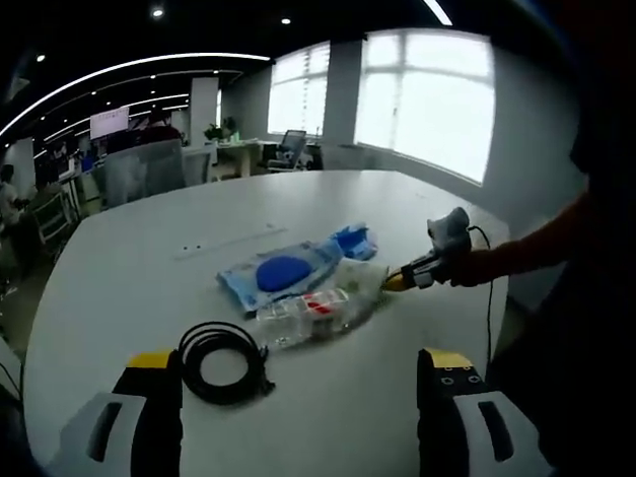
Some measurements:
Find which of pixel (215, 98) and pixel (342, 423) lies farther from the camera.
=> pixel (215, 98)
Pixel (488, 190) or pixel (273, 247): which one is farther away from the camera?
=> pixel (488, 190)
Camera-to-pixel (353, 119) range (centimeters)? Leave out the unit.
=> 242.6
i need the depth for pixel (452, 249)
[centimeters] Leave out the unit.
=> 28.6
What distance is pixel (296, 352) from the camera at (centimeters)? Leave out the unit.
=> 26.7
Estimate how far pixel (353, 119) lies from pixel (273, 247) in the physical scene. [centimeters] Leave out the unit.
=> 254.8
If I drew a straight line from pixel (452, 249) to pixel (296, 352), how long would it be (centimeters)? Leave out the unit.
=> 27.9
